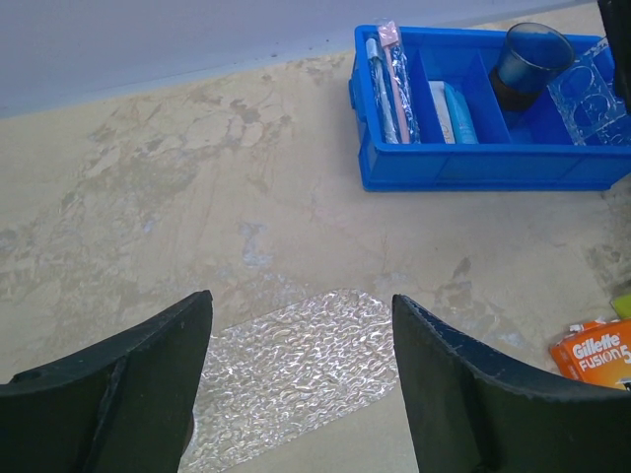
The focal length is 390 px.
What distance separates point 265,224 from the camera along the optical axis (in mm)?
437

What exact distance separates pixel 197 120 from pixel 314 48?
21.9 cm

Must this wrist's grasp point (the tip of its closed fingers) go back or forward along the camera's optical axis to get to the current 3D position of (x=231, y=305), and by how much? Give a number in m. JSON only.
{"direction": "forward", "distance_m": 0.243}

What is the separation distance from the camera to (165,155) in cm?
46.7

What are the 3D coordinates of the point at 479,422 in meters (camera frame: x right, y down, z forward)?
(0.028, 0.033, 0.069)

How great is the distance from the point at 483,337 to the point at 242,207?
0.300 metres

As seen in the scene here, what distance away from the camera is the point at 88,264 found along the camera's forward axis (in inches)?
15.62

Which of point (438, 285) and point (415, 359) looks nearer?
point (415, 359)

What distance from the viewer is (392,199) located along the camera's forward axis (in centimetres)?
46.8

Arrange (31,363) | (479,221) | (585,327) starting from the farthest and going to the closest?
(479,221) → (585,327) → (31,363)

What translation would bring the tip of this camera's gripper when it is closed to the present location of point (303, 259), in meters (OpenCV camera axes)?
(-0.012, -0.002, 0.274)

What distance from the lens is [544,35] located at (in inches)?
18.37

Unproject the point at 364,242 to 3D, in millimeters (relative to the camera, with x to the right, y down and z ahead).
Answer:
(48, 4, 438)

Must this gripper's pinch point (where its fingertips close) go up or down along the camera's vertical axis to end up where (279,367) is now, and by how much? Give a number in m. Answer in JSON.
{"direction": "down", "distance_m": 0.098}

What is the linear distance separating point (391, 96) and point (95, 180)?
36.7 cm

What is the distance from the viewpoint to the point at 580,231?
473mm

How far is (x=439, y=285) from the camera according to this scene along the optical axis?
424 millimetres

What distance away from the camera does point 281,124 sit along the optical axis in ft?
1.656

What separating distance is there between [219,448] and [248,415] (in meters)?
0.036

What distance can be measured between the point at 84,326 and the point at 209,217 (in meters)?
0.164

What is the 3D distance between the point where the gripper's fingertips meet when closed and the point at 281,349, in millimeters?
245

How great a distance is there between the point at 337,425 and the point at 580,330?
0.896ft

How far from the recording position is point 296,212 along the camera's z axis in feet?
1.469

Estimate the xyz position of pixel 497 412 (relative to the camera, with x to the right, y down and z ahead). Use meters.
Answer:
(0.029, 0.028, 0.062)

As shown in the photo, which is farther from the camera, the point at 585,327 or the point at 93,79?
the point at 93,79

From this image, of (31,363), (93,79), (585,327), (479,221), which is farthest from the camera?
(93,79)

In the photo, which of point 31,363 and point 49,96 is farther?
point 49,96
